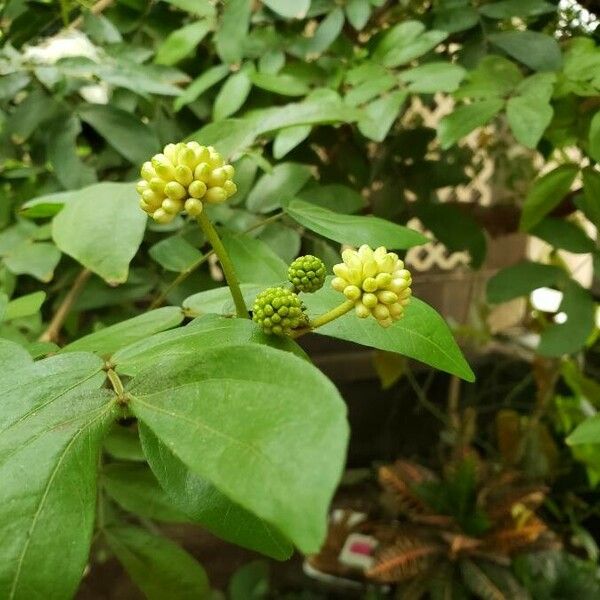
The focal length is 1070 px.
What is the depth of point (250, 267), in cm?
69.3
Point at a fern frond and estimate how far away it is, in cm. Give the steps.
Pixel: (403, 560)
Edges: (366, 574), (441, 546)
Size in pixels = √((441 − 366)² + (574 − 546)²) = 80 px
Real size ≈ 9.0 cm
Depth = focal length × real size ÷ size in pixels = 1070 × 9.0 ÷ 80 = 120.4 cm
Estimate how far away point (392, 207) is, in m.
0.946
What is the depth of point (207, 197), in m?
0.518
